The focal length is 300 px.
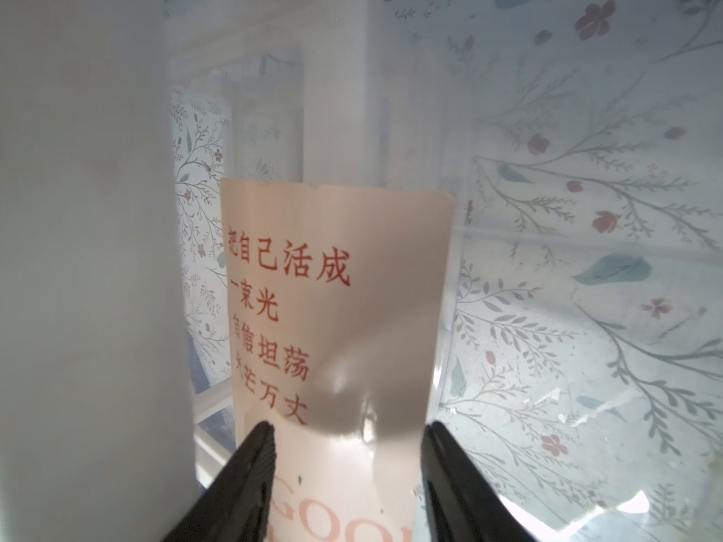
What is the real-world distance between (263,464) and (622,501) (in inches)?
9.01

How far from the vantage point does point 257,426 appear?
91 mm

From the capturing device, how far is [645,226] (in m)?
0.167

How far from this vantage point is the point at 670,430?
174 millimetres

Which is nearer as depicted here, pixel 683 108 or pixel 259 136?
pixel 683 108

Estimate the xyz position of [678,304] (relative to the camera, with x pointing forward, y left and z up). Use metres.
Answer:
(0.165, -0.165, -0.016)

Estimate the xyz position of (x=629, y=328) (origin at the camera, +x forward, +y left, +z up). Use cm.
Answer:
(17.7, -15.1, -3.0)

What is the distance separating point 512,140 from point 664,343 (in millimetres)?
135

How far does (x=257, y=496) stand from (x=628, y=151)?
0.728ft

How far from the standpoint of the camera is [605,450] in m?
0.192

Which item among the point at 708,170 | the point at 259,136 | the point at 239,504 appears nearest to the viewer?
the point at 239,504

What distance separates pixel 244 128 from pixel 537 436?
372 millimetres

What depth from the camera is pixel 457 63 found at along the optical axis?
20.4 cm

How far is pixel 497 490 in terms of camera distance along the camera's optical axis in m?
0.233

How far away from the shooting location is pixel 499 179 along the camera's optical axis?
0.201 metres

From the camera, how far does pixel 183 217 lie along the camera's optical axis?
1.404ft

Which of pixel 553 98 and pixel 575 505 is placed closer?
pixel 553 98

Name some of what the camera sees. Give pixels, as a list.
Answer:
- peach postcard [335,304]
